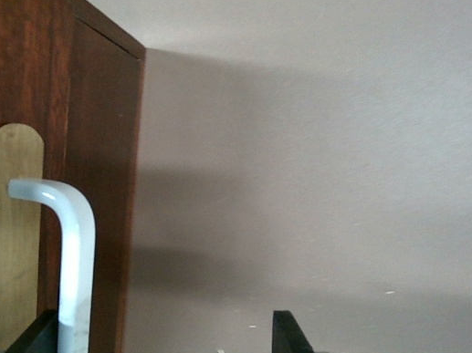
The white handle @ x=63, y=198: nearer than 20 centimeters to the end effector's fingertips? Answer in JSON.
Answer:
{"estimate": true}
